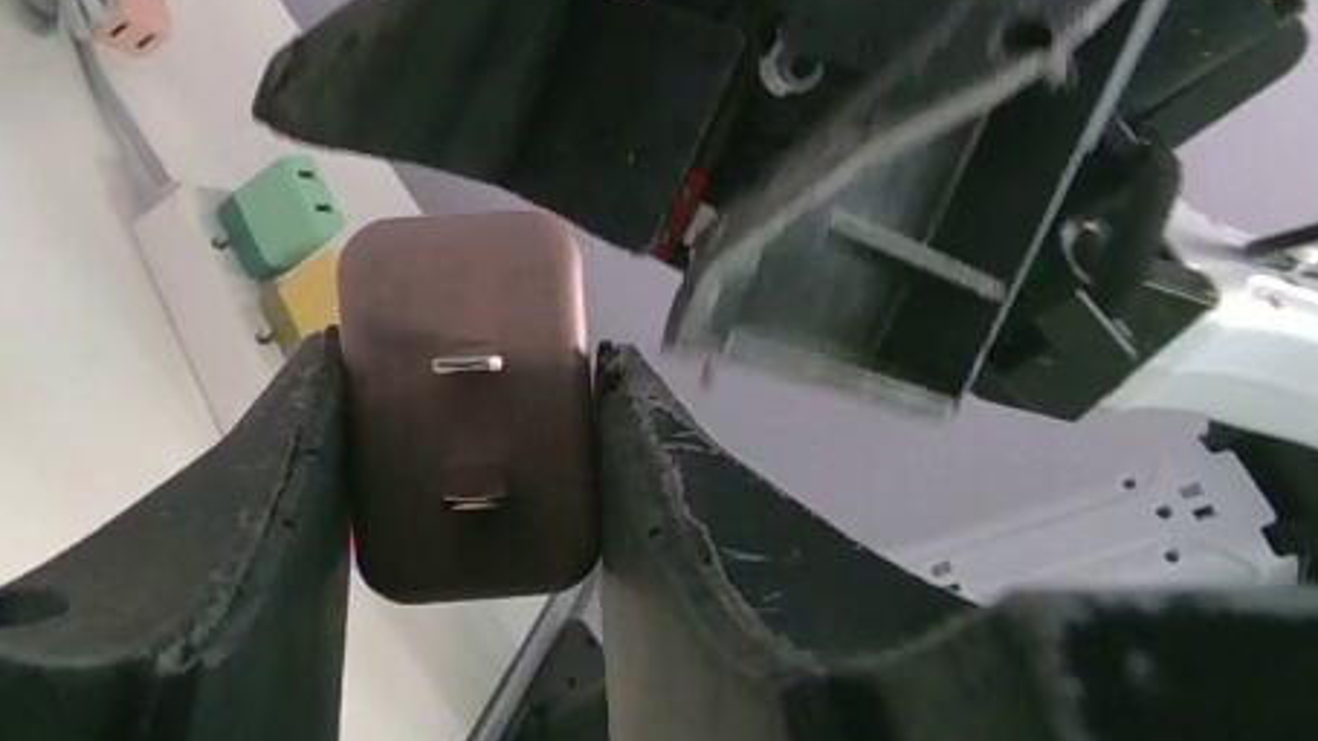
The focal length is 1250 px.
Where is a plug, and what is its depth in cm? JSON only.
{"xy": [464, 418], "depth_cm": 12.7}
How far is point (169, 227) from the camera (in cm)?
56.5
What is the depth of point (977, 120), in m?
0.210
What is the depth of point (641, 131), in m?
0.254
